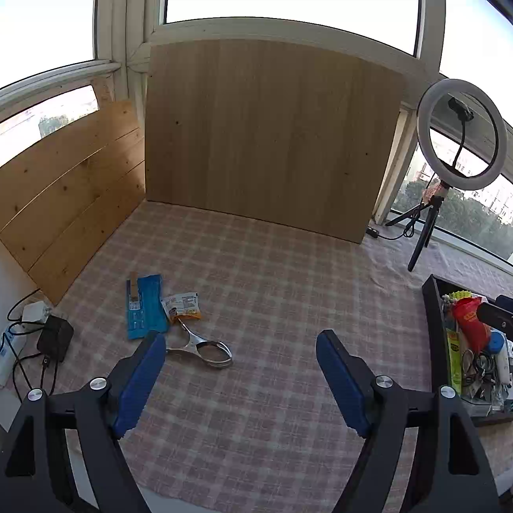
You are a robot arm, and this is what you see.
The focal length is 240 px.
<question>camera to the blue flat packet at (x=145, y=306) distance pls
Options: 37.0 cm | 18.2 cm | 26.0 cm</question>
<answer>37.0 cm</answer>
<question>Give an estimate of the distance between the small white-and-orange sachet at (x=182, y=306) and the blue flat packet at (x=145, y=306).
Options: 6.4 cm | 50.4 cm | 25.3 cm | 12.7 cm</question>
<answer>6.4 cm</answer>
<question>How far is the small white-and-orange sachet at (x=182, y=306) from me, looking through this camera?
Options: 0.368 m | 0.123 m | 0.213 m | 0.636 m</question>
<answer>0.368 m</answer>
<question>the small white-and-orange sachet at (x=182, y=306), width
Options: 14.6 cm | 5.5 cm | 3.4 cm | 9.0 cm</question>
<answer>5.5 cm</answer>
